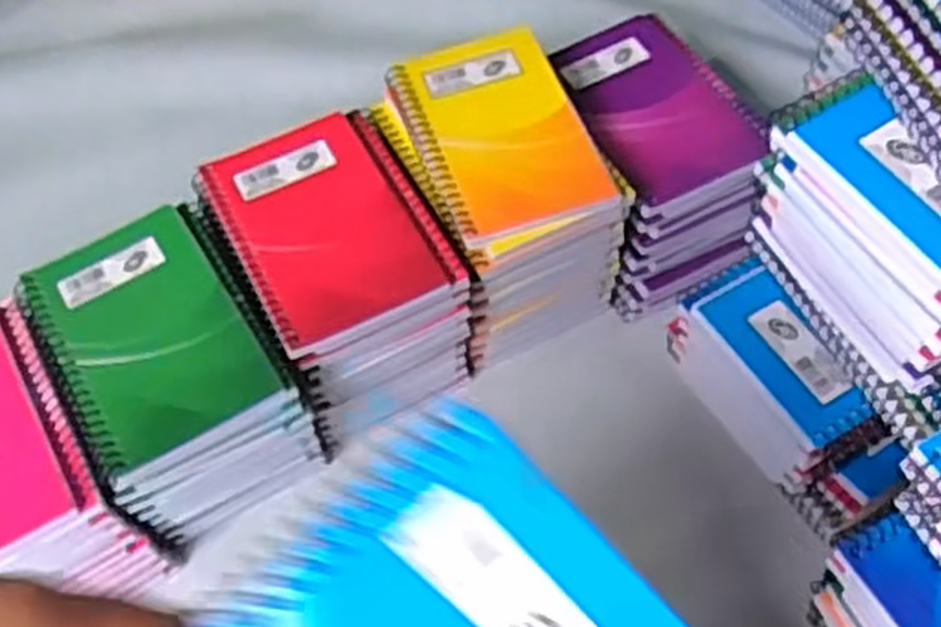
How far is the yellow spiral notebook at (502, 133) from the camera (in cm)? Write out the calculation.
Opposite edges: (451, 46), (547, 225)
Physical size: about 10.5 cm
Apparent size = sqrt((547 - 451)^2 + (225 - 46)^2) = 203 px
Focal length: about 1000 px
Distance from the camera = focal length * physical size / apparent size = 1000 * 10.5 / 203 = 51.7 cm
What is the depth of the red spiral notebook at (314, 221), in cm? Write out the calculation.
Opposite edges: (279, 134), (381, 321)
Physical size: about 10.5 cm
Apparent size = sqrt((381 - 279)^2 + (321 - 134)^2) = 213 px
Distance from the camera = focal length * physical size / apparent size = 1000 * 10.5 / 213 = 49.3 cm
